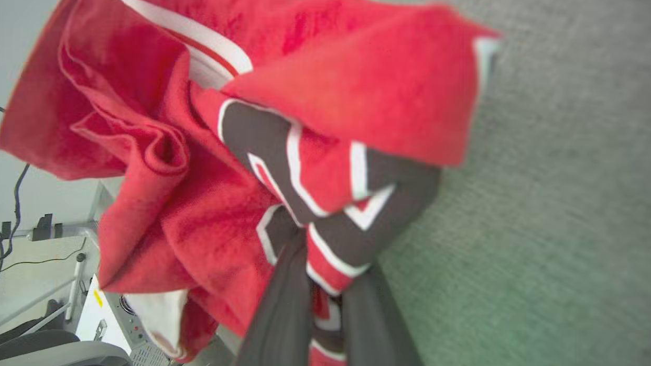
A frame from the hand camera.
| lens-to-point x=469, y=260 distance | 8.7 centimetres |
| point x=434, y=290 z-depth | 9.3 centimetres |
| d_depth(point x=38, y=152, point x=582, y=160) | 4.1 centimetres |
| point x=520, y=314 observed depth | 8.0 centimetres |
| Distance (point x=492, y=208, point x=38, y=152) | 19.3 centimetres |
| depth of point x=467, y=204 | 8.6 centimetres |
